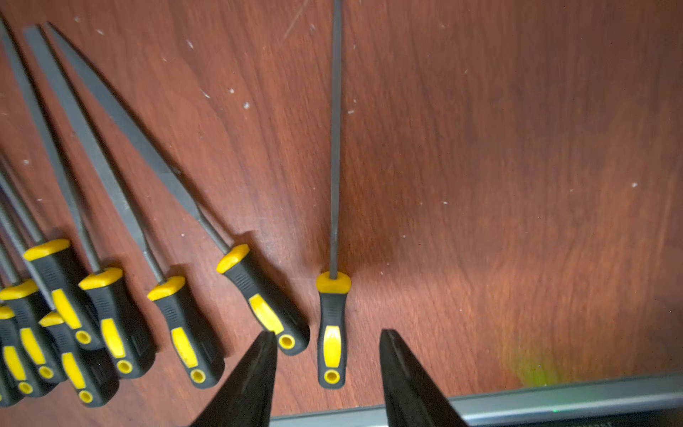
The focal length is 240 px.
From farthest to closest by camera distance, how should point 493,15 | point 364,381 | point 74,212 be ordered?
1. point 364,381
2. point 74,212
3. point 493,15

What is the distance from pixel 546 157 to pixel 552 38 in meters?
0.044

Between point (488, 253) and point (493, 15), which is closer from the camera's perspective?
point (493, 15)

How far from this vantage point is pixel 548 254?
0.119m

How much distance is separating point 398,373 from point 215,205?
10.4cm

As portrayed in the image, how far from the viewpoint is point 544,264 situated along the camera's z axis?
0.121m

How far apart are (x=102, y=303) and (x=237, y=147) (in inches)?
4.26

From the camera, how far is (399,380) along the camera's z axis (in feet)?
0.259

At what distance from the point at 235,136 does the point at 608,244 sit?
0.608ft

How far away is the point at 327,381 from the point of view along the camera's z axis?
5.02 inches

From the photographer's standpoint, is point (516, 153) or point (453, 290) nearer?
point (516, 153)

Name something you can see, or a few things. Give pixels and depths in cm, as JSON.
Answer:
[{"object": "outermost file handle", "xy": [332, 314], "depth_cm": 12.0}]

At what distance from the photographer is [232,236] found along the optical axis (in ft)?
0.405

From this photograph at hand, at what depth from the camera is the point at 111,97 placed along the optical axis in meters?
0.105

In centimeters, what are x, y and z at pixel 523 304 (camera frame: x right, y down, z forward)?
(10.2, 4.6, 12.7)

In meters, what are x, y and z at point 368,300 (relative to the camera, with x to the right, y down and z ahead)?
(0.019, 0.046, 0.130)

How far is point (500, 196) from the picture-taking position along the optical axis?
112 millimetres

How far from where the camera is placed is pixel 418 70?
9.8cm
